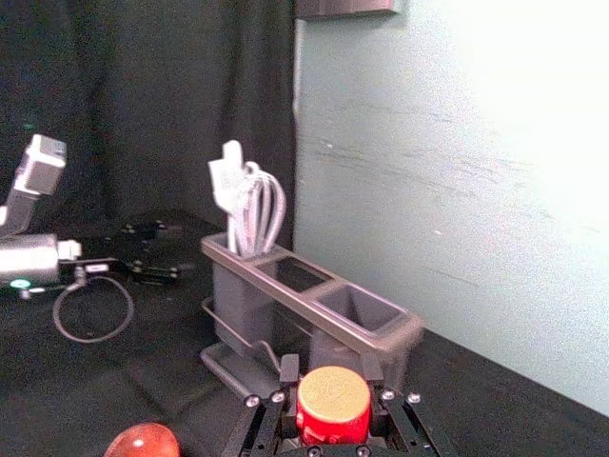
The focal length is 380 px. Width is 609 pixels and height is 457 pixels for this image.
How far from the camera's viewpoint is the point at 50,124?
715 mm

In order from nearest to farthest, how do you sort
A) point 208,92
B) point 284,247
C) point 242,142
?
point 208,92
point 242,142
point 284,247

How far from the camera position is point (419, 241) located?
87.2cm

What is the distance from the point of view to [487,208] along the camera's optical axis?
0.753 meters

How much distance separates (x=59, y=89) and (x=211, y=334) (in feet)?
1.860

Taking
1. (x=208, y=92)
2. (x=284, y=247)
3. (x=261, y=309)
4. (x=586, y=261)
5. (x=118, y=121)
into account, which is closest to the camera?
(x=261, y=309)

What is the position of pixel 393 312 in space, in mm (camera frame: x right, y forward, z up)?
(72, 300, -67)

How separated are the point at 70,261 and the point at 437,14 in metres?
0.761

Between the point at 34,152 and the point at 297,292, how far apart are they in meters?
0.264

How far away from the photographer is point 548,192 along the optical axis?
67.5cm

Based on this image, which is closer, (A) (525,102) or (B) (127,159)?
(A) (525,102)

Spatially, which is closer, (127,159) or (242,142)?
(127,159)

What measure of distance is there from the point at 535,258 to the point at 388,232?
1.045ft

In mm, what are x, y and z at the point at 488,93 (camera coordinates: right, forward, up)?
(349, 702, 256)

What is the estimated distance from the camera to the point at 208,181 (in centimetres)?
99.8

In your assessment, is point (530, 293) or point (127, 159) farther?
point (127, 159)

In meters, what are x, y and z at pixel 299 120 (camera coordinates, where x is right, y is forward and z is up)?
(-0.012, 1.032, 0.300)

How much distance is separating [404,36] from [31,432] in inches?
34.29

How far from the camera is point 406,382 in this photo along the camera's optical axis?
45.6 cm

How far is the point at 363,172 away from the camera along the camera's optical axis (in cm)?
92.9

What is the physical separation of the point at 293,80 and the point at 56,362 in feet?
2.671

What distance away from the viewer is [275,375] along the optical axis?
17.26 inches

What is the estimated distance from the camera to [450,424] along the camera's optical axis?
402 millimetres
